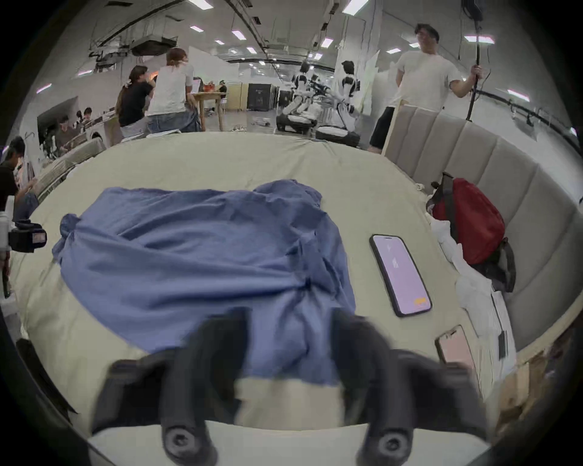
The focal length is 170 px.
1. What's the range from the camera to the point at (241, 215)?
About 27.6cm
2. So how far away from us is the point at (373, 222) in this picture?
About 33.9cm
3. closest to cam between the point at (229, 296) and the point at (277, 247)?
The point at (229, 296)
4. Hey, which is nearer the camera, the point at (240, 274) or the point at (296, 145)?
The point at (240, 274)
5. From this vantage point, how far off is the point at (185, 303)?
About 16.2cm
